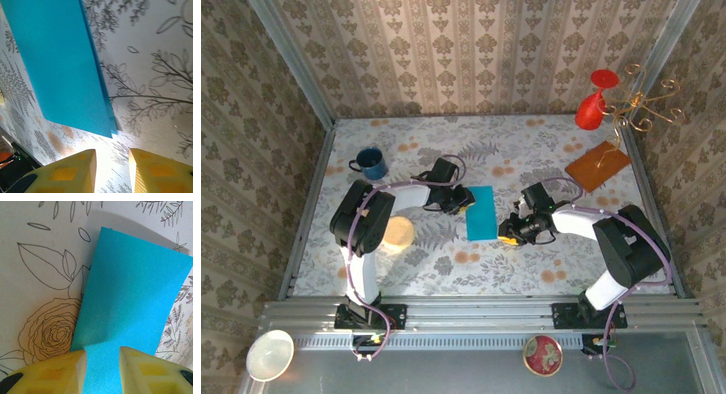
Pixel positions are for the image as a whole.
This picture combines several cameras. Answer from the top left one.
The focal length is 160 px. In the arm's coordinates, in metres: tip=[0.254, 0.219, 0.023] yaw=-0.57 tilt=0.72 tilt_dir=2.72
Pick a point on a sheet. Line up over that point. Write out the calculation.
Sheet: at (57, 60)
Where the gripper would land: (126, 142)
Offset right in the image ~ -0.061 m
Offset up in the image ~ 0.044 m
Image right, in the arm's axes = (cos(yaw), sin(yaw)) = (cos(-0.57), sin(-0.57)) = (0.842, -0.540)
Image up, in the arm's axes = (-sin(yaw), cos(yaw)) = (0.540, 0.842)
Move = offset right * image right + offset up * image up = -0.061 * (0.842, -0.540) + 0.044 * (0.540, 0.842) = (-0.028, 0.070) m
Target = tip + move = (0.254, 0.219) + (-0.028, 0.070) = (0.226, 0.289) m
Length of the move = sqrt((-0.028)**2 + 0.070**2) = 0.075 m
Lined up already (within 0.02 m)? 0.075 >= 0.02, so no
